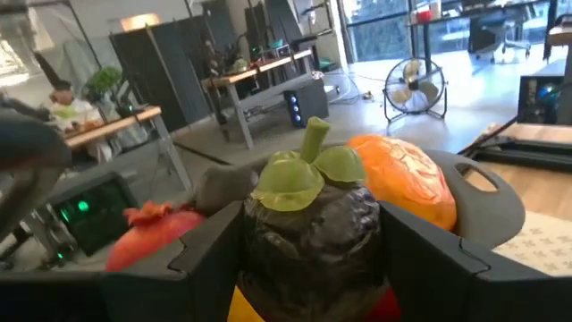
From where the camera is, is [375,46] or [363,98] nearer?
[363,98]

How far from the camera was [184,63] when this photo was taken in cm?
408.2

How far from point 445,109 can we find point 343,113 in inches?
48.93

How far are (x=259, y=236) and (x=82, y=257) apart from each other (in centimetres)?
284.9

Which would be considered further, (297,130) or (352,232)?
(297,130)

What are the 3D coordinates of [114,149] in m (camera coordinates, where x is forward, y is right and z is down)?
(2.969, -1.786, -0.146)

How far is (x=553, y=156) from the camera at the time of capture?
487 millimetres

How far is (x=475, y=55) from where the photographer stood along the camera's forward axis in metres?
3.92

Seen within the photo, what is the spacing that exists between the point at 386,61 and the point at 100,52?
4020 millimetres

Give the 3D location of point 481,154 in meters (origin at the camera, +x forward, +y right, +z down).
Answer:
(0.562, 0.379, -0.019)

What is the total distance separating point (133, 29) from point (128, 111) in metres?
1.69

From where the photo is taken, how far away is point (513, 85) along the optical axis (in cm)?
312.8

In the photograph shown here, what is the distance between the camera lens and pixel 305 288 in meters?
0.09

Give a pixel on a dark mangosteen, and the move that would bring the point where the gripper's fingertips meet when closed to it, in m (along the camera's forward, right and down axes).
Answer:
(307,223), offset (-0.023, -0.004, -0.001)

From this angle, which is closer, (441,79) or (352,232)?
(352,232)

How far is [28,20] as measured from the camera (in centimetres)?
324.6

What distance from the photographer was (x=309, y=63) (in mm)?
3770

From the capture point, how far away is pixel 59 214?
2.19 meters
